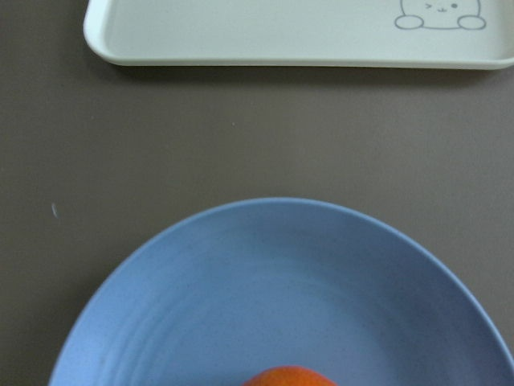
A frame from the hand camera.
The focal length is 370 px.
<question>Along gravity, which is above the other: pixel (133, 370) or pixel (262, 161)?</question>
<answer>Pixel (133, 370).</answer>
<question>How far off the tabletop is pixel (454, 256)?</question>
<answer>0.0 cm.</answer>
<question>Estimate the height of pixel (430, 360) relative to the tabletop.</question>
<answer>1.9 cm.</answer>
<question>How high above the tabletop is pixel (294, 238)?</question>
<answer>2.9 cm.</answer>
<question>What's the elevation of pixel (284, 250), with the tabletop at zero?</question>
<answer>2.3 cm.</answer>
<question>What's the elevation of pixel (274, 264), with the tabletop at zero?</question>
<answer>1.8 cm.</answer>
